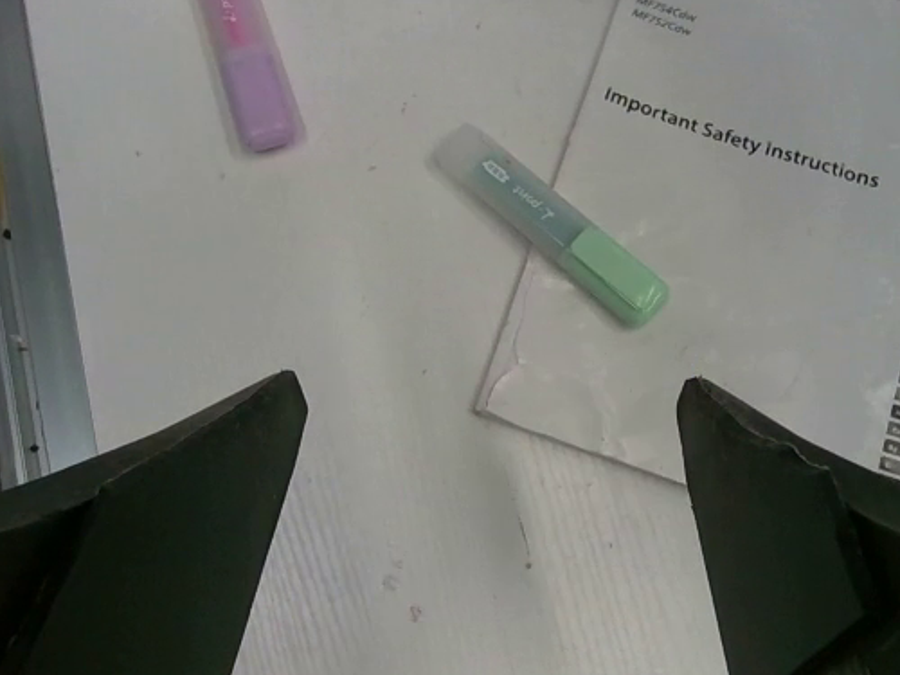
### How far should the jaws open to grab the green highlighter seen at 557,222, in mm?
23 mm.

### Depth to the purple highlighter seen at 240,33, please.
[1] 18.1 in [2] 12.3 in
2

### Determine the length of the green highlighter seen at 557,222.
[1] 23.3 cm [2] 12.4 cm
2

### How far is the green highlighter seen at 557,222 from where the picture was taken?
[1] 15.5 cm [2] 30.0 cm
2

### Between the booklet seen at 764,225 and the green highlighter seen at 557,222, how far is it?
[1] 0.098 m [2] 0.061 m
1

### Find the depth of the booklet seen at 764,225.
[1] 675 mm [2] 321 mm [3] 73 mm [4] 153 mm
2

